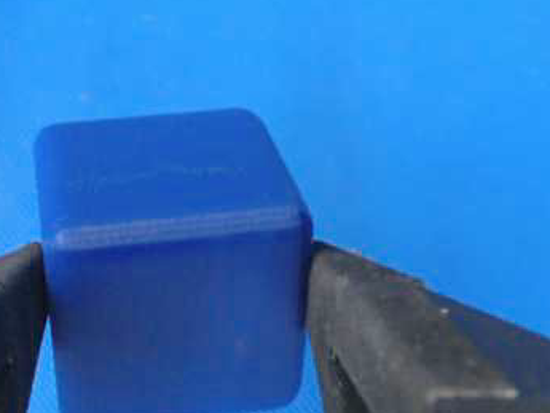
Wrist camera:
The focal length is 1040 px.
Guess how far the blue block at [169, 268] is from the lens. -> 126 millimetres
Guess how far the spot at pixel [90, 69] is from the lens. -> 253 millimetres
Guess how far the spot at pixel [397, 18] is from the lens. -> 260 millimetres
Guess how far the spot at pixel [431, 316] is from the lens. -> 117 millimetres
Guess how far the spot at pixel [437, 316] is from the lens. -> 117 millimetres
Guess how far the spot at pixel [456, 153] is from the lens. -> 251 millimetres
